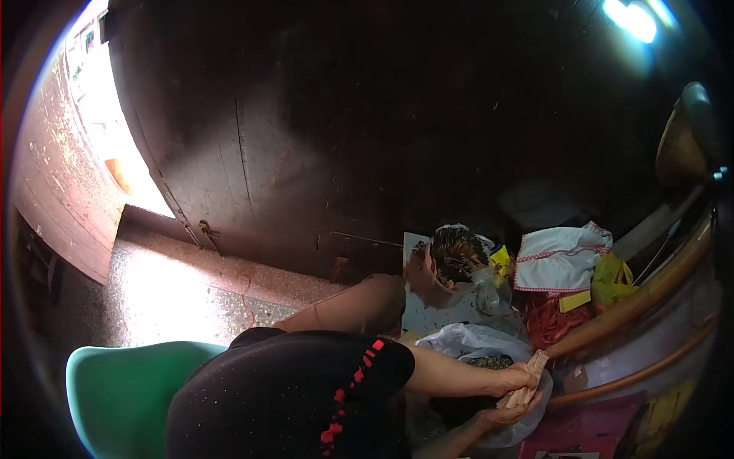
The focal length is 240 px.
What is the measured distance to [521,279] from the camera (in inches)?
22.59

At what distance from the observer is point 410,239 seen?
644 mm

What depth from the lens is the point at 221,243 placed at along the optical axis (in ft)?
2.758

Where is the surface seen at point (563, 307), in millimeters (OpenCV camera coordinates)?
(566, 240, 495)

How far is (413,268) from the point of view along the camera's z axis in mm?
599

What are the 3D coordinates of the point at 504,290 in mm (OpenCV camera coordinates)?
(403, 197, 626)

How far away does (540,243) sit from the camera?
1.901ft

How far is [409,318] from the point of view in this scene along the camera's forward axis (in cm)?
53.0

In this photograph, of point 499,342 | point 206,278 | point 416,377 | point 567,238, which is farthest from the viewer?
point 206,278

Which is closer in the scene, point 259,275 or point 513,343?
point 513,343

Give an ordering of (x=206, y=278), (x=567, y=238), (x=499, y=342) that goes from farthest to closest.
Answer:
(x=206, y=278) > (x=567, y=238) > (x=499, y=342)

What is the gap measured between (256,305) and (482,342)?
2.933ft

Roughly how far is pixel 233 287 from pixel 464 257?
0.951 m

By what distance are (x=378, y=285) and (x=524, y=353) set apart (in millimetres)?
409

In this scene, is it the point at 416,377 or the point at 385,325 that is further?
the point at 385,325

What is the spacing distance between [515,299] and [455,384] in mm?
454

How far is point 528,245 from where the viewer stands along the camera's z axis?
0.595 meters

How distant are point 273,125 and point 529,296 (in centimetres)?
79.9

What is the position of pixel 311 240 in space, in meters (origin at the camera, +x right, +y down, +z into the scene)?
(-0.216, 0.047, 0.797)

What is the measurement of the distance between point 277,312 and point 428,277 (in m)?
0.690

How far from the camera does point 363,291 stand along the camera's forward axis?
48.2 centimetres

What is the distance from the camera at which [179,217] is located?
0.694 meters
